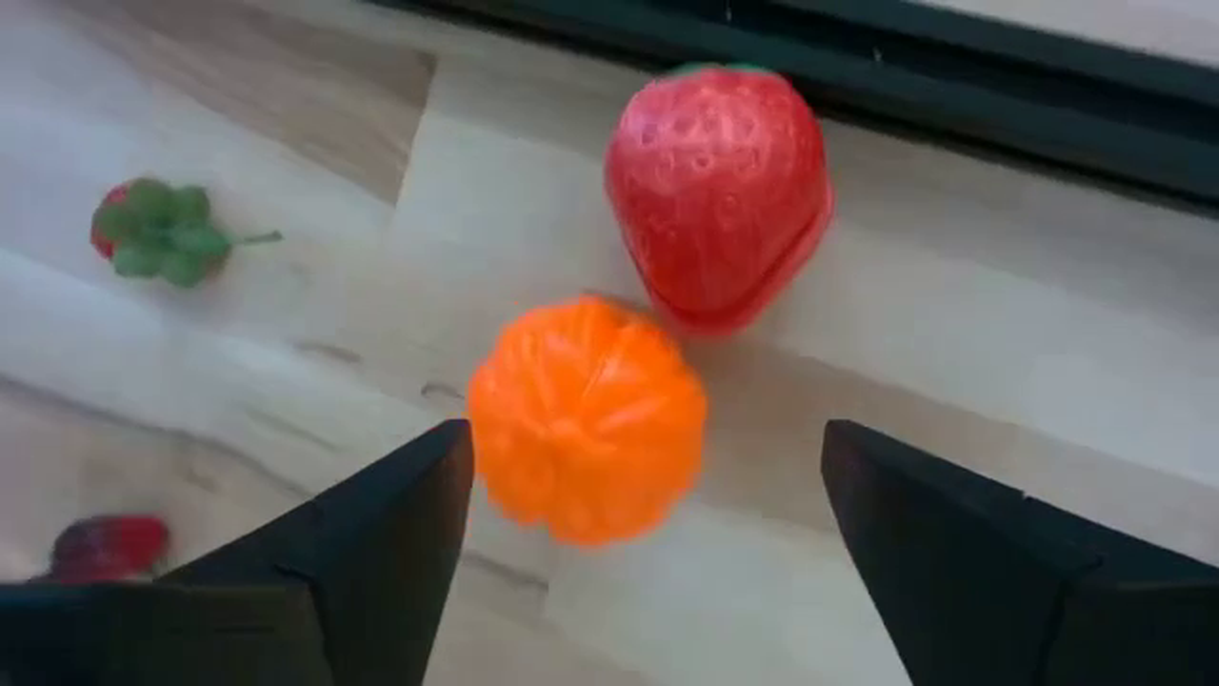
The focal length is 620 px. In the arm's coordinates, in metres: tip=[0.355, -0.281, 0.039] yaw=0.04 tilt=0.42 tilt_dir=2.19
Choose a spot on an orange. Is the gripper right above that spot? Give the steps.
Orange: at (585, 397)
Where the gripper would land: (672, 437)
Offset right in the picture ≈ -0.016 m
Offset up in the picture ≈ 0.008 m
Picture right, in the arm's axes = (cos(yaw), sin(yaw)) = (cos(0.04), sin(0.04)) = (0.999, 0.040)
Picture up, in the arm's axes = (-sin(yaw), cos(yaw)) = (-0.040, 0.999)
Move = offset right · picture right + offset up · picture up = -0.016 · (0.999, 0.040) + 0.008 · (-0.040, 0.999) = (-0.016, 0.007) m
Goal = tip + move = (0.355, -0.281) + (-0.016, 0.007) = (0.339, -0.274) m
Distance to move = √((-0.016)² + 0.007²) = 0.017 m
Lined up (within 0.02 m)? 0.017 < 0.02, so yes
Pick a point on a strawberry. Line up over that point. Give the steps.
Strawberry: at (155, 231)
Where the gripper would land: (672, 437)
Offset right in the picture ≈ -0.134 m
Offset up in the picture ≈ 0.045 m
Picture right, in the arm's axes = (cos(yaw), sin(yaw)) = (cos(0.04), sin(0.04)) = (0.999, 0.040)
Picture up, in the arm's axes = (-sin(yaw), cos(yaw)) = (-0.040, 0.999)
Move = offset right · picture right + offset up · picture up = -0.134 · (0.999, 0.040) + 0.045 · (-0.040, 0.999) = (-0.136, 0.040) m
Goal = tip + move = (0.355, -0.281) + (-0.136, 0.040) = (0.219, -0.241) m
Distance to move = √((-0.136)² + 0.040²) = 0.142 m
Lined up already (within 0.02 m)? 0.142 ≥ 0.02, so no
